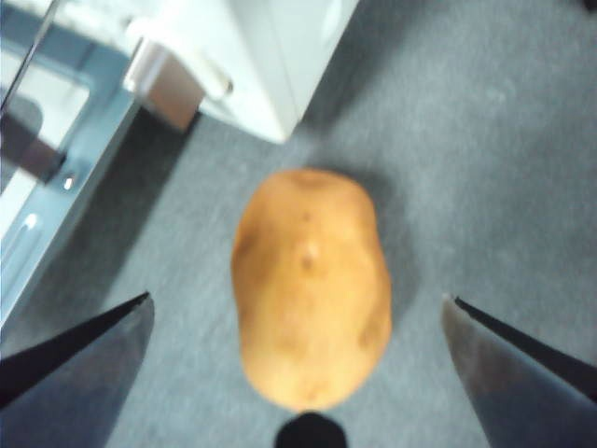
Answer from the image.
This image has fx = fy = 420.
Query: Tell me how far into the scene the potato sits, measured from the camera. (in cm) Round it.
Result: 15
